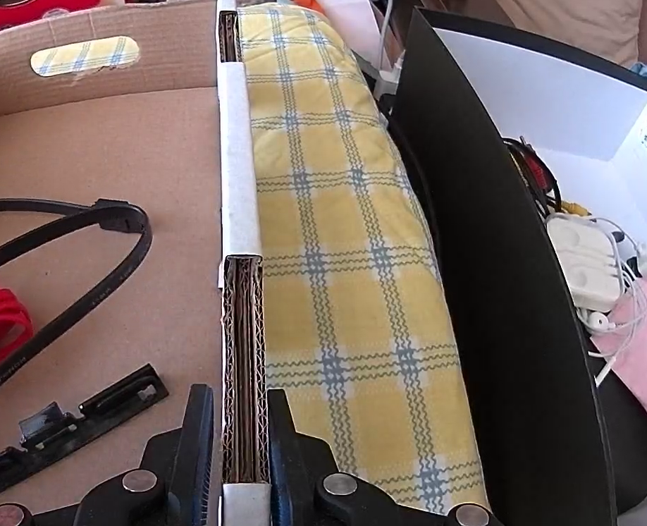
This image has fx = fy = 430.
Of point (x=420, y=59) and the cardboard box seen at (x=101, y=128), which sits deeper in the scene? Point (x=420, y=59)
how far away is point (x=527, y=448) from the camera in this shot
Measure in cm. 16.0 centimetres
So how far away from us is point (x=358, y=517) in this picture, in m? 0.069 metres
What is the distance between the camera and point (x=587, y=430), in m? 0.125 metres
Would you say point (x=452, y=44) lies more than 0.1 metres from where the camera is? Yes
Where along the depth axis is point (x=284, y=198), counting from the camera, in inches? 8.0 inches
